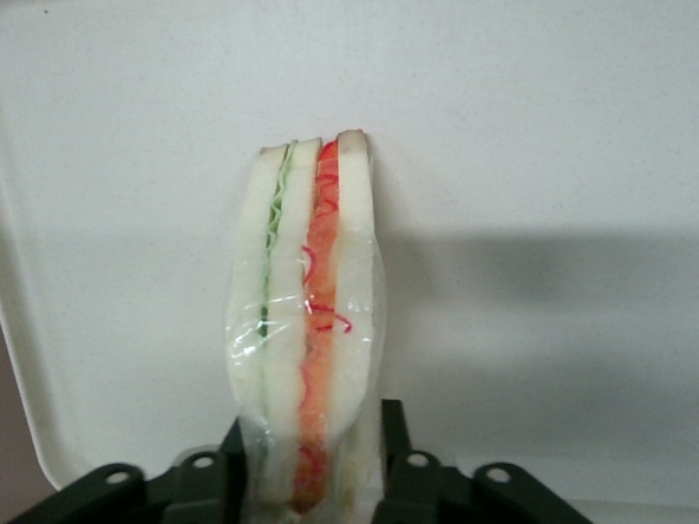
what depth is the spot at (563, 133) at
18.1 cm.
What distance is the spot at (462, 43) from the camera at?
18.0 cm.
Could you estimate how far the tray seen at (547, 128) is from the camera?
18.1 cm.
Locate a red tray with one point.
Can't see any red tray.
Tell me the distance between the sandwich seen at (305, 328) and the spot at (256, 286).
2.1 cm.
